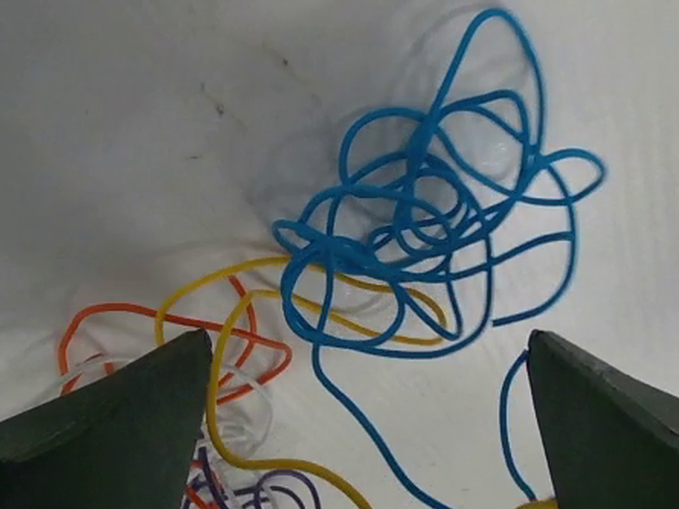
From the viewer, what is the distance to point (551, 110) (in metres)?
0.147

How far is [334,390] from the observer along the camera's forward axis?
19.0 centimetres

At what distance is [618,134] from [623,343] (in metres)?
0.088

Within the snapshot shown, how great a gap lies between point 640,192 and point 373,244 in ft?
0.264

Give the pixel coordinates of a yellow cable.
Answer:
[341, 486]

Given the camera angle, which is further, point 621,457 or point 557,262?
point 557,262

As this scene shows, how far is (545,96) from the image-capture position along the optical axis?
5.67 inches

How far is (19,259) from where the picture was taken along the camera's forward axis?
141 mm

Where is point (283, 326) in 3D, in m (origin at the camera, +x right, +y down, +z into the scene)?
(-0.016, 0.021, 0.170)

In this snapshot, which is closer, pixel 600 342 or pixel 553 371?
pixel 553 371

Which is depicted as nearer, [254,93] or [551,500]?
[254,93]

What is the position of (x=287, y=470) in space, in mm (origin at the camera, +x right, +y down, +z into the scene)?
(-18, 76, 209)

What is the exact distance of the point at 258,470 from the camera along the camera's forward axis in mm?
205

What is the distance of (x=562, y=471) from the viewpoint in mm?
117

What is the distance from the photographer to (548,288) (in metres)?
0.183

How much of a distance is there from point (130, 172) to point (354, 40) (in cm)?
5.6

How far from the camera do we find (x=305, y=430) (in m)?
0.198

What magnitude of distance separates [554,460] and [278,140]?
92mm
